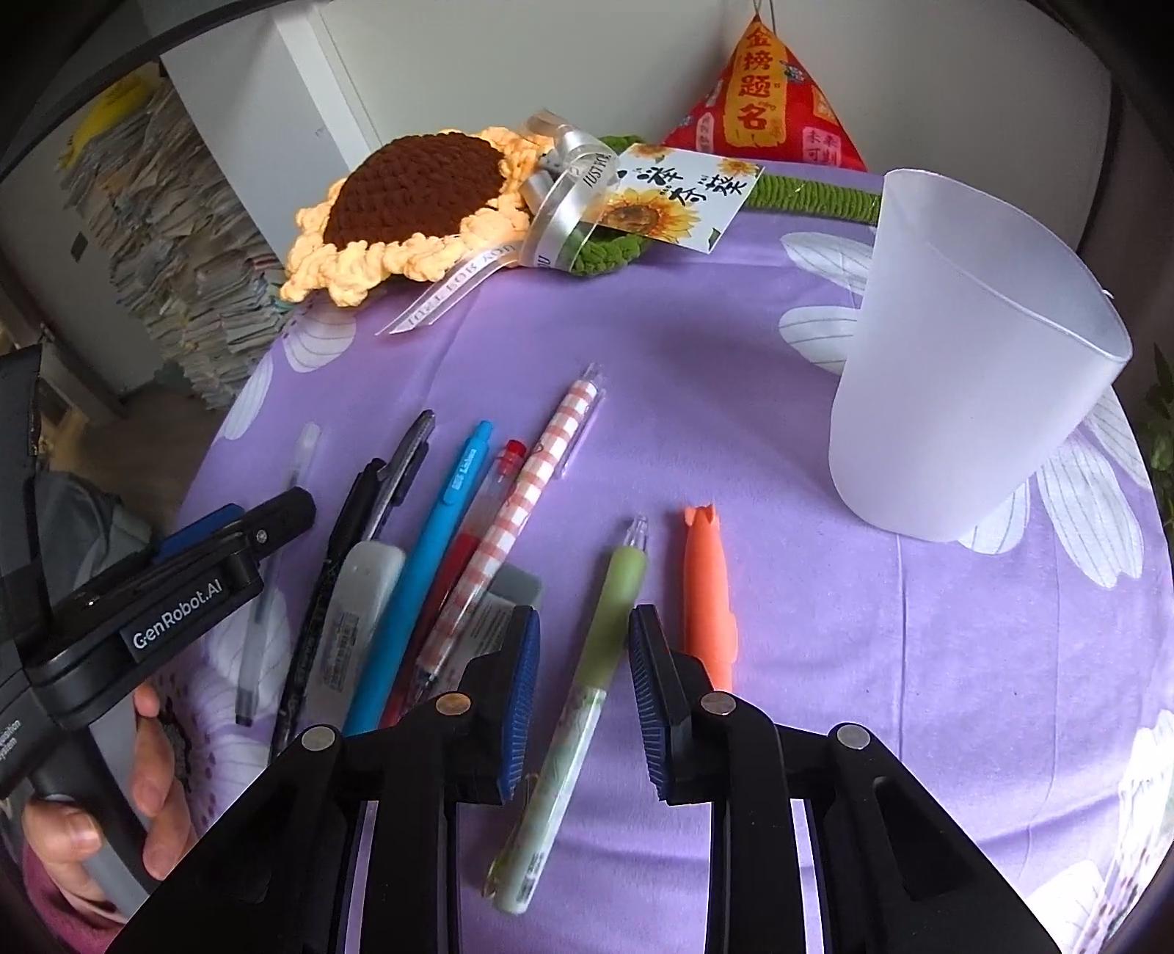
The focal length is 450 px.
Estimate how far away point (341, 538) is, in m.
0.158
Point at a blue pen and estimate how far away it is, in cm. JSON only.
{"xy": [434, 558], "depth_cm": 14.2}
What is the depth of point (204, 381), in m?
1.059
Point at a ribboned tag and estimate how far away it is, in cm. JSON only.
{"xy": [676, 199], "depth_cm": 19.7}
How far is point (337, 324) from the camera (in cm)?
25.5
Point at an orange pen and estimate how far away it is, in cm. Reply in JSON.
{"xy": [706, 580], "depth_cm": 12.2}
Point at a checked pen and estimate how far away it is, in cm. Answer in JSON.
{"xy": [529, 492], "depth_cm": 15.0}
